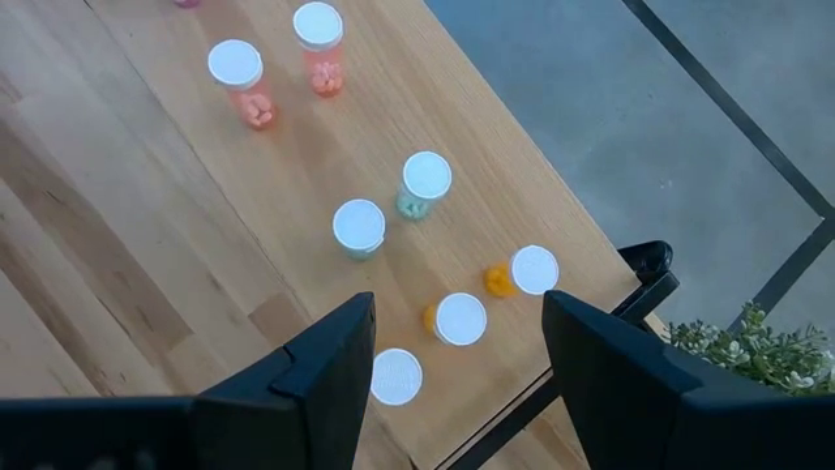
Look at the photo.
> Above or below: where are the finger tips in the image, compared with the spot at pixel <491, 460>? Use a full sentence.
The finger tips appear above the spot at pixel <491, 460> in the image.
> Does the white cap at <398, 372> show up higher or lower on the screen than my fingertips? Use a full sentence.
In the picture, the white cap at <398, 372> appears lower than the fingertips.
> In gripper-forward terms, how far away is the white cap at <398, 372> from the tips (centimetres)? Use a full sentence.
To be level with the white cap at <398, 372>, the gripper must still advance 7.3 centimetres.
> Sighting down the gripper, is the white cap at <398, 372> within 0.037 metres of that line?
No
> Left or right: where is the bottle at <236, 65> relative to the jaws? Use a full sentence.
Aligning the TCP with the bottle at <236, 65> requires a shift to the left.
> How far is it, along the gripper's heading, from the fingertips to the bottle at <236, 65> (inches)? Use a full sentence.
The gripper's remaining advance to be level with the bottle at <236, 65> is 5.5 inches.
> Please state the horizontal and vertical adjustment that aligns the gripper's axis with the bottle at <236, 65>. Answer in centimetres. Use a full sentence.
The alignment correction needed for the bottle at <236, 65> in the tool frame is 11.0 centimetres left and 6.2 centimetres up.
